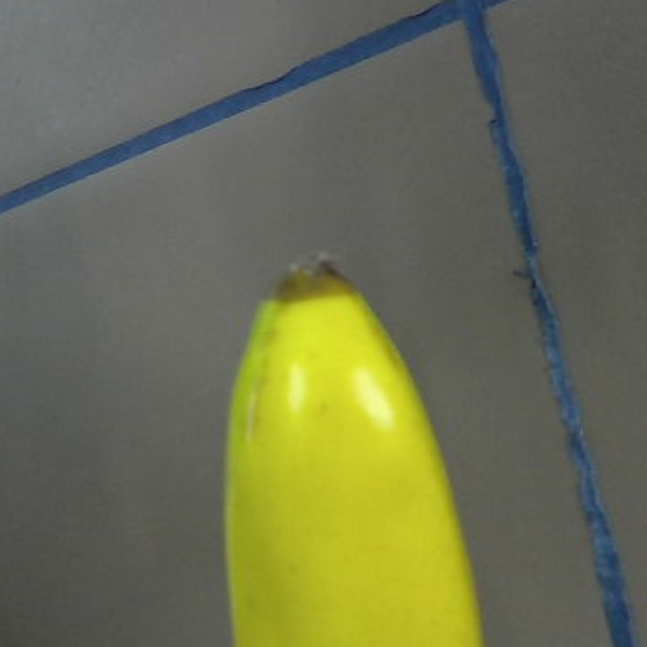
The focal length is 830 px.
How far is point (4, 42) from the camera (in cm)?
48.6
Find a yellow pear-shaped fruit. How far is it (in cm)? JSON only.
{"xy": [351, 581], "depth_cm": 11.8}
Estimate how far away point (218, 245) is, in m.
0.402
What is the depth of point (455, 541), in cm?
12.8
